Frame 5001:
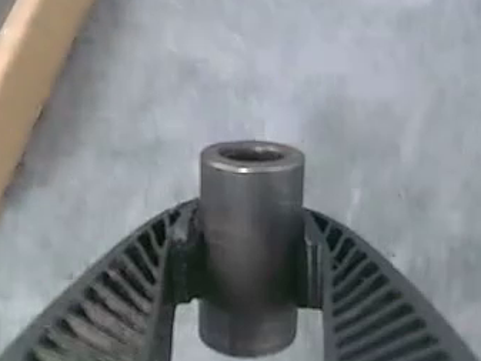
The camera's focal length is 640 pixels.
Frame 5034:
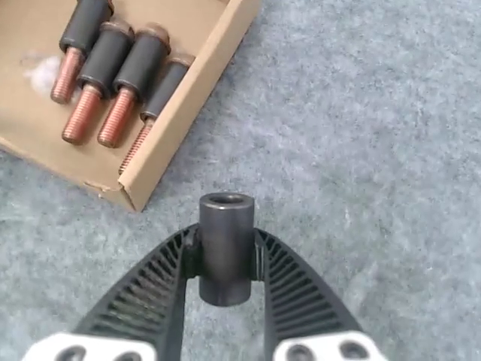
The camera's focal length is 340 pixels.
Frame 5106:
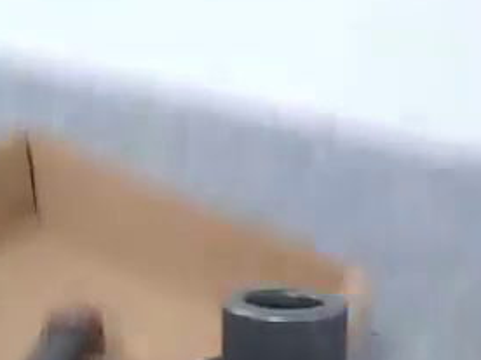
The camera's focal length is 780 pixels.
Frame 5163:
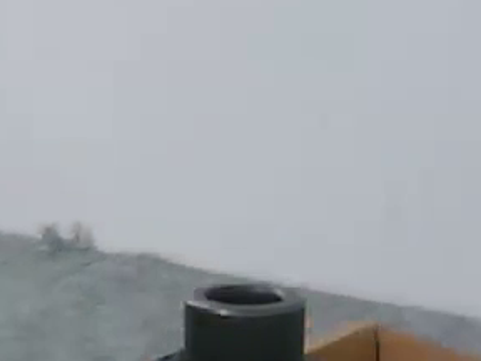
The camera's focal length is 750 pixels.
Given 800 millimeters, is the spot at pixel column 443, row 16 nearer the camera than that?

Yes

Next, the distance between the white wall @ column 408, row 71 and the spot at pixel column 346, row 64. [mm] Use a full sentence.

From the white wall @ column 408, row 71 to the spot at pixel column 346, row 64 it is 38 millimeters.

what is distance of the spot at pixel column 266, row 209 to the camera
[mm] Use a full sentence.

The spot at pixel column 266, row 209 is at a depth of 502 millimeters.

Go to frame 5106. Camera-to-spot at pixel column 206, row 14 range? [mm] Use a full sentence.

From where the picture was taken, the spot at pixel column 206, row 14 is about 463 millimeters away.

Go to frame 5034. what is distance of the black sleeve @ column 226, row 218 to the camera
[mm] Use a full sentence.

From the lens, the black sleeve @ column 226, row 218 is about 115 millimeters away.

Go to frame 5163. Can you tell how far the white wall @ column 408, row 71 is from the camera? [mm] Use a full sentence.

Seen from the camera, the white wall @ column 408, row 71 lies at a depth of 437 millimeters.

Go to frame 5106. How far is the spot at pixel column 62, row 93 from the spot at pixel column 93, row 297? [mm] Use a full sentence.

The vector from the spot at pixel column 62, row 93 to the spot at pixel column 93, row 297 has a length of 183 millimeters.

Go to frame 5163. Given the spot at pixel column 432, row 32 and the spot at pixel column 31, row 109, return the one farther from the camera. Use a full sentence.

Of the pair the spot at pixel column 432, row 32 and the spot at pixel column 31, row 109, the one farther out is the spot at pixel column 31, row 109.

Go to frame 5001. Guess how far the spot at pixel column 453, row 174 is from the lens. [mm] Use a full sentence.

From where the picture was taken, the spot at pixel column 453, row 174 is about 195 millimeters away.

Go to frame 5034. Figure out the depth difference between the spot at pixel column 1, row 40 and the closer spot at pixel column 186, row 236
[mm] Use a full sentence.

The distance from the camera to the spot at pixel column 1, row 40 exceeds that to the spot at pixel column 186, row 236 by 86 millimeters.

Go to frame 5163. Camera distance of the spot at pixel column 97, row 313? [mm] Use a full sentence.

The camera is separated from the spot at pixel column 97, row 313 by 446 millimeters.

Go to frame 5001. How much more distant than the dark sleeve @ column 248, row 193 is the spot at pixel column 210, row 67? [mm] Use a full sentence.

Relative to the dark sleeve @ column 248, row 193, the spot at pixel column 210, row 67 is further back by 89 millimeters.

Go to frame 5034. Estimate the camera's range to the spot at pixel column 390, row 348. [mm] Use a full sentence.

Measured from the camera, the spot at pixel column 390, row 348 is 152 millimeters away.

